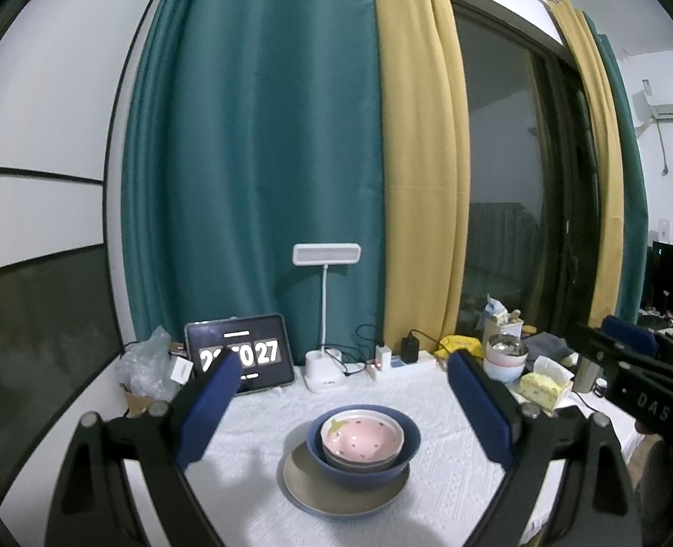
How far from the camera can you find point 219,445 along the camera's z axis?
41.7 centimetres

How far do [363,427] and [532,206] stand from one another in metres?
1.431

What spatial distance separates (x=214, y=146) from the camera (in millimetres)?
559

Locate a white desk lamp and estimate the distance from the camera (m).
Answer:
[326, 254], 0.617 m

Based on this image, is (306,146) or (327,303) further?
(327,303)

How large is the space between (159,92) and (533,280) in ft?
6.126

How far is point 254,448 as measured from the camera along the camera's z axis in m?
0.428

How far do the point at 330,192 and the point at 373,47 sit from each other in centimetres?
45.2

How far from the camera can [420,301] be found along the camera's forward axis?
0.732 m

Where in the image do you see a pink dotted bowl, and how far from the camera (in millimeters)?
[362, 440], 396 millimeters

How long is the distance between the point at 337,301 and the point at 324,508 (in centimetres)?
49.2

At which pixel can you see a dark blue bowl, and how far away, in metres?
(367,469), 0.299 metres

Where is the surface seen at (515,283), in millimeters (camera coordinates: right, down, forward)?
(990, 54, 1320)

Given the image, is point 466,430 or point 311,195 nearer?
point 466,430

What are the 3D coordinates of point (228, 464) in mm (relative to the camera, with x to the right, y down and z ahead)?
(-191, 332, 378)

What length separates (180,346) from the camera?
2.115 ft

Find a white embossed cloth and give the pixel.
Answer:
[253,519]

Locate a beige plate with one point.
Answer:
[344, 497]

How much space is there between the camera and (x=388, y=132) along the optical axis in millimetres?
629

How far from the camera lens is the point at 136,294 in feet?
1.727

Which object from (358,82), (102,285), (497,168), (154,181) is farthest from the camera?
(497,168)

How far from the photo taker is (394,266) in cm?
70.2
